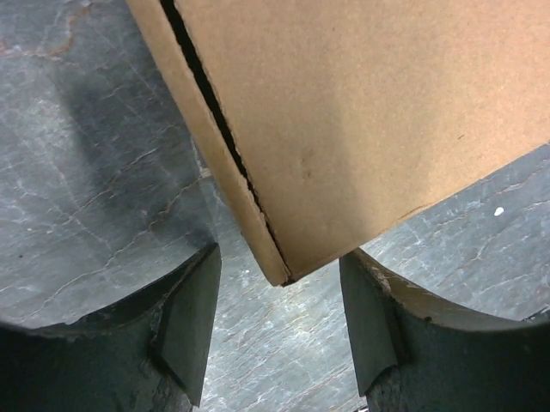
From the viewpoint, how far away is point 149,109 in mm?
116

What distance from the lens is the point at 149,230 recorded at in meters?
0.136

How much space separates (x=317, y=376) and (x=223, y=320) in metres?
0.096

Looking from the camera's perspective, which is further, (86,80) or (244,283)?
(244,283)

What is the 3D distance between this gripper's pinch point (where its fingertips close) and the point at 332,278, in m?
0.055

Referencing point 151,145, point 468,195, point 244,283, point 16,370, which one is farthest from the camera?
point 468,195

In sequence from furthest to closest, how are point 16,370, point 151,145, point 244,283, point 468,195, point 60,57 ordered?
point 468,195
point 244,283
point 151,145
point 60,57
point 16,370

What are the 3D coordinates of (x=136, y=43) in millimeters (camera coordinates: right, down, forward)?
(-46, -52, 106)

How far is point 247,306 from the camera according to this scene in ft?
0.573

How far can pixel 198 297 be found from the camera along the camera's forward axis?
0.361ft

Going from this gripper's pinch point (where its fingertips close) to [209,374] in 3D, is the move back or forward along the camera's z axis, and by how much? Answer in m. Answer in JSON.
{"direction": "forward", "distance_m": 0.037}

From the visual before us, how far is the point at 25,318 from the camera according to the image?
13.3 cm

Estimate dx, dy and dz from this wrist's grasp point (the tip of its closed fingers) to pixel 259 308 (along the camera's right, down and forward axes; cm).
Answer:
(-0.8, 3.6, 2.9)

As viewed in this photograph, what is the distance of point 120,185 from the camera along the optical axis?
12.4 centimetres

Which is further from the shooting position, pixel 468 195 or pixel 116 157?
pixel 468 195

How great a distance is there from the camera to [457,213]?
204 millimetres

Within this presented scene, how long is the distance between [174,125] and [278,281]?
67 millimetres

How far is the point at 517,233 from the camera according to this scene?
24.1cm

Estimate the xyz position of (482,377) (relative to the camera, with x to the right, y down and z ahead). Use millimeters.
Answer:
(29, 25, 48)

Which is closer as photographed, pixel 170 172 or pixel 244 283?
pixel 170 172

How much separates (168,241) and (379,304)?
0.092 m

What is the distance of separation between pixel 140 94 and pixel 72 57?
0.021m

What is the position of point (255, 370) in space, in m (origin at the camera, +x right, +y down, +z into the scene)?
(-0.015, 0.099, 0.200)

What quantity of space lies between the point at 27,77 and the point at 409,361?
12.8 centimetres

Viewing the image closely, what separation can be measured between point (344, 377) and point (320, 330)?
0.062 metres

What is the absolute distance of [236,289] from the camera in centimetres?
16.6

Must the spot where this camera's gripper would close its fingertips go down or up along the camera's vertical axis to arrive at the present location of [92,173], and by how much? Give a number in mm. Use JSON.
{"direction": "up", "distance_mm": 30}
